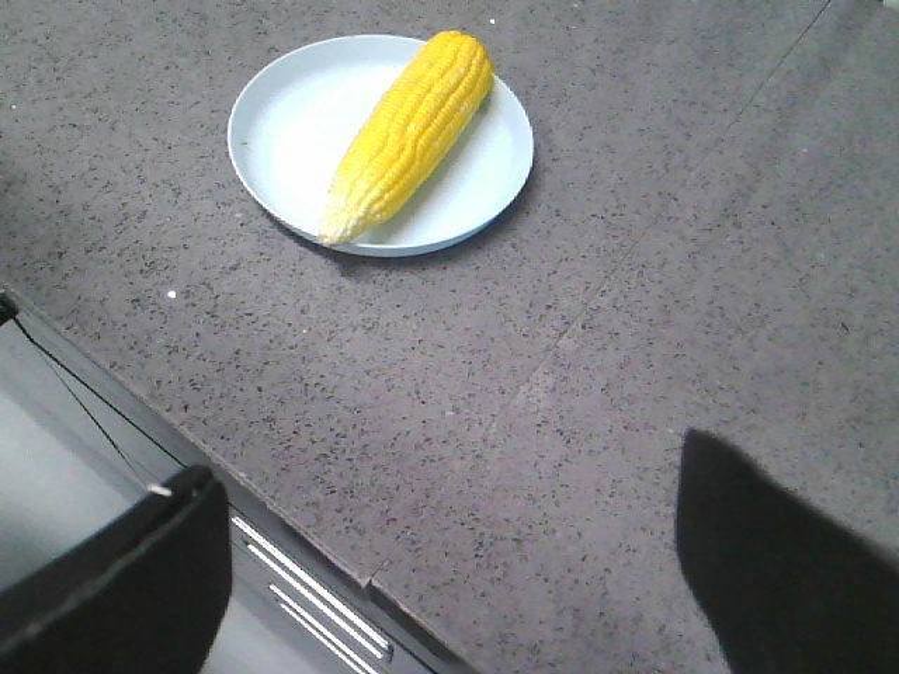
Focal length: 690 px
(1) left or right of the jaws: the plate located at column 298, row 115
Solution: left
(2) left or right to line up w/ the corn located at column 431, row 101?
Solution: left
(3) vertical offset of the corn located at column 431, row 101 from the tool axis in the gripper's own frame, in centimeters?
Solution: up by 4.8
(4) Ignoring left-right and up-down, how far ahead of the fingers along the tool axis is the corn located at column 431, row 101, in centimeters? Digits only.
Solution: 32.9
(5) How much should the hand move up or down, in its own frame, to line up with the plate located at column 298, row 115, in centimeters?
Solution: up by 3.7
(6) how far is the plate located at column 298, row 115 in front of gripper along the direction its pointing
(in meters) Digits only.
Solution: 0.370
